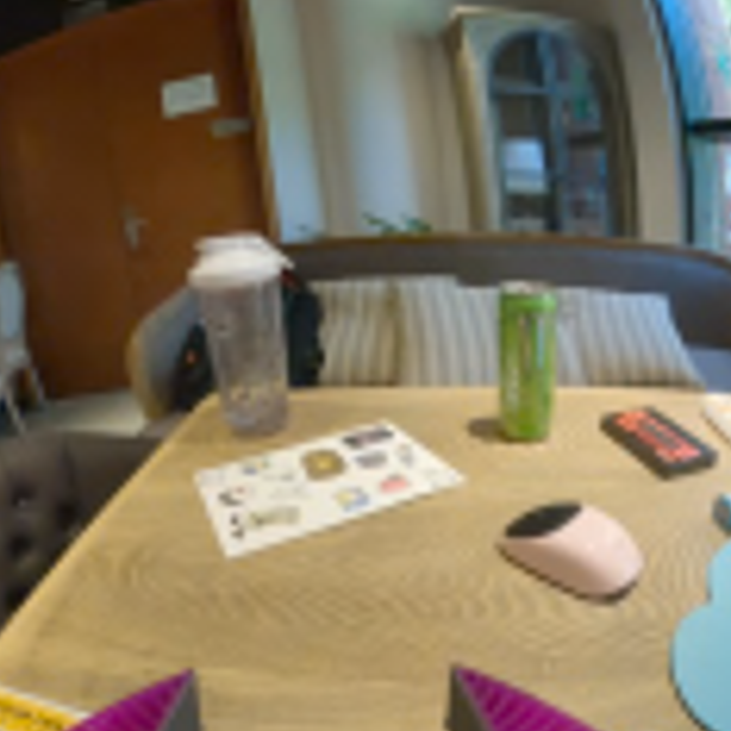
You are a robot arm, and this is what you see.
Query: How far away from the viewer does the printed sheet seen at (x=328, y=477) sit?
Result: 0.49 m
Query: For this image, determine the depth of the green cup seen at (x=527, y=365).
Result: 0.51 m
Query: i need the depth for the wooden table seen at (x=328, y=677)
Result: 0.27 m
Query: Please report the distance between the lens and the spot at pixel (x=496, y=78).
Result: 2.36 m
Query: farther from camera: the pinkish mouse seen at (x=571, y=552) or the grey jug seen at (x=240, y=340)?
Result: the grey jug
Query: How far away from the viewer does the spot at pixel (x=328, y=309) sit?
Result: 1.54 m
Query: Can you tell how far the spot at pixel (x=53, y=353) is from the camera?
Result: 3.13 m
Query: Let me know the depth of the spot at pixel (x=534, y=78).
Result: 2.36 m
